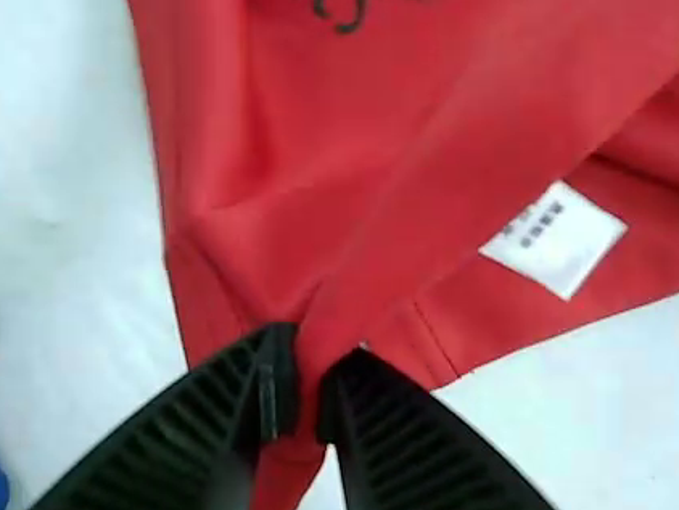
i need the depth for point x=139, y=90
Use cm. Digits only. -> 20.5
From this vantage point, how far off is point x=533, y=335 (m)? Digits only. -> 0.216
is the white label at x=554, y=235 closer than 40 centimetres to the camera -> yes
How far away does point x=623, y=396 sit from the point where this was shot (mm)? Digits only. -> 231
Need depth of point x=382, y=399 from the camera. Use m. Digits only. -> 0.115
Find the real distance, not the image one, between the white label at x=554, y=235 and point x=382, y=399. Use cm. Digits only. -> 10.9
